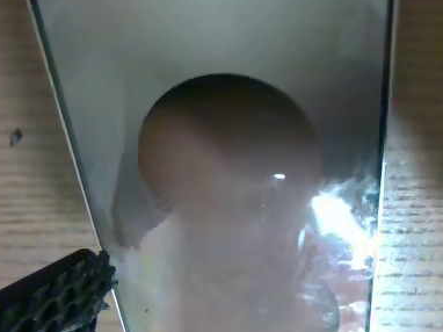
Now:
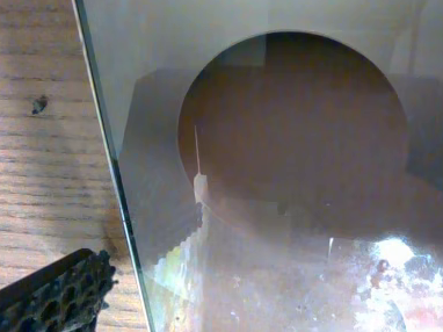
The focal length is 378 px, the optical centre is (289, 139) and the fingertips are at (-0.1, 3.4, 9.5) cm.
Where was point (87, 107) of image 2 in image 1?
[59, 137]
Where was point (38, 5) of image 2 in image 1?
[11, 56]
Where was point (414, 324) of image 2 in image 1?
[343, 298]
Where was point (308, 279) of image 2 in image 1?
[253, 268]
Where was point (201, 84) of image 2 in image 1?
[151, 119]
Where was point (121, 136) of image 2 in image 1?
[88, 159]
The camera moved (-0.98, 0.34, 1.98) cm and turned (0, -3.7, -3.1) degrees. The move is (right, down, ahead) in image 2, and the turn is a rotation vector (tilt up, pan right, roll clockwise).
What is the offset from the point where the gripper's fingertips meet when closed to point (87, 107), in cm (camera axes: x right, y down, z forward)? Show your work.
In image 1: (59, 137)
Lens distortion: small
Without the rotation = (59, 137) rotated by (0, 3.7, 3.1) degrees = (92, 126)
Parallax in y = 126 - 107 = 19 px
Pixels from centre = 126 - 139 = -13 px
Depth = (focal length · move down - pixels from centre · move ahead) / parallax = (378 · 0.34 - (-13) · 1.98) / 19 = (128.52 - (-25.74)) / 19 = 154.26 / 19 = 8.1 cm
Right of the camera = (x - centre x) · depth / focal length = (87 - 289) · 8.1 / 378 = -4.3 cm
Down from the camera = (y - centre y) · depth / focal length = (107 - 139) · 8.1 / 378 = -0.7 cm
Offset = (right, down, depth) - fingertips = (-4.3, -0.7, 8.1) - (-0.1, 3.4, 9.5) = (-4.2, -4.1, -1.4) cm
If I closed now, would that point be between the fingertips? no
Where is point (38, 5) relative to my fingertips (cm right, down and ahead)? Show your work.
In image 1: (11, 56)
Lens distortion: small
Without the rotation = (11, 56) rotated by (0, 3.7, 3.1) degrees = (52, 46)
Parallax in y = 46 - 5 = 41 px
Pixels from centre = 46 - 139 = -93 px
Depth = (focal length · move down - pixels from centre · move ahead) / parallax = (378 · 0.34 - (-93) · 1.98) / 41 = (128.52 - (-184.14)) / 41 = 312.66 / 41 = 7.6 cm
Right of the camera = (x - centre x) · depth / focal length = (38 - 289) · 7.6 / 378 = -5.0 cm
Down from the camera = (y - centre y) · depth / focal length = (5 - 139) · 7.6 / 378 = -2.7 cm
Offset = (right, down, depth) - fingertips = (-5.0, -2.7, 7.6) - (-0.1, 3.4, 9.5) = (-4.9, -6.1, -1.9) cm
If I closed now, would that point be between the fingertips? no
